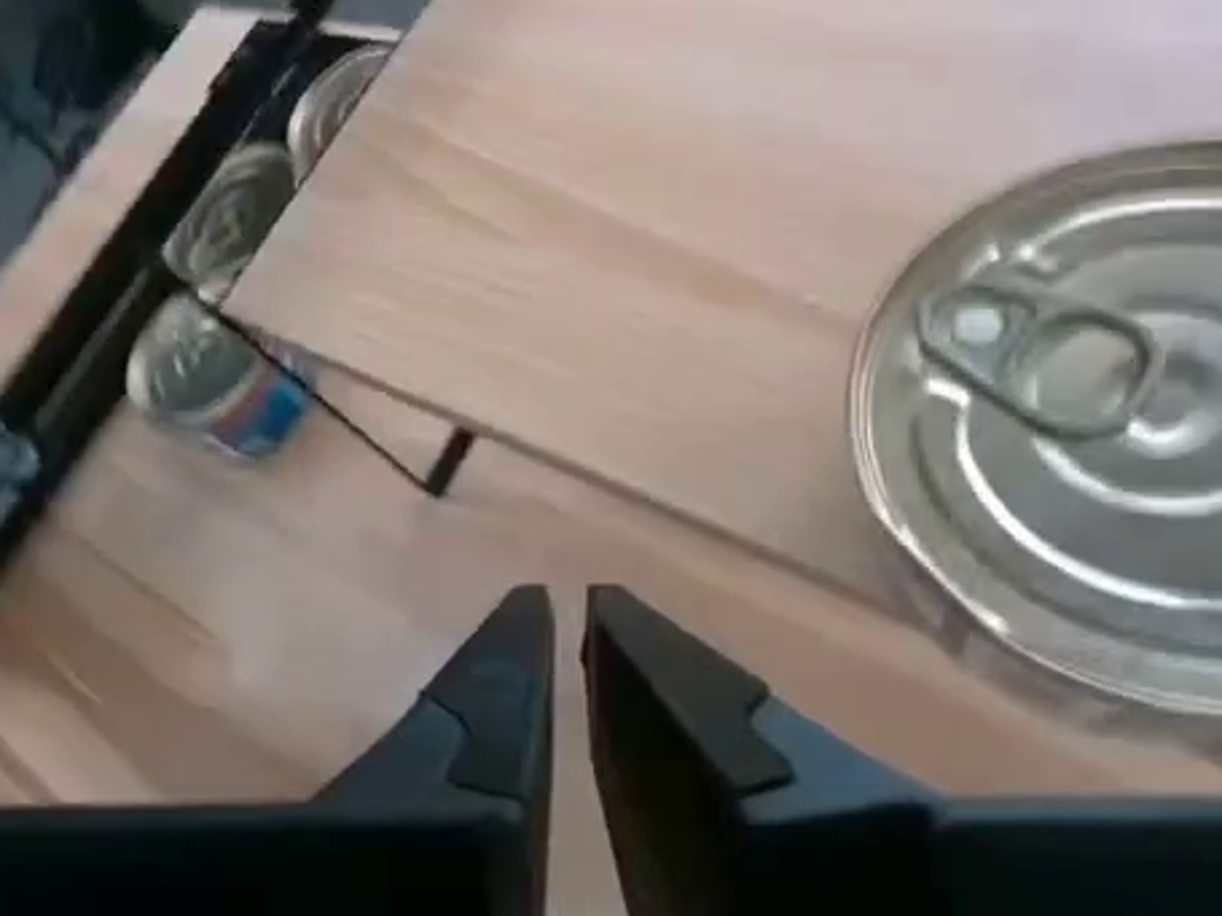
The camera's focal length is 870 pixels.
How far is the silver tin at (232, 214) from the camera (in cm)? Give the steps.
True size ≈ 9.6 cm
Edge pixels: (188, 281), (277, 147)
Apparent size = sqrt((277 - 188)^2 + (281 - 147)^2) = 161 px
Distance = focal length * true size / apparent size = 870 * 9.6 / 161 = 51.9 cm
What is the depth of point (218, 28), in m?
0.609
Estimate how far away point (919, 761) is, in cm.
27.5
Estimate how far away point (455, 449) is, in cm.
39.0
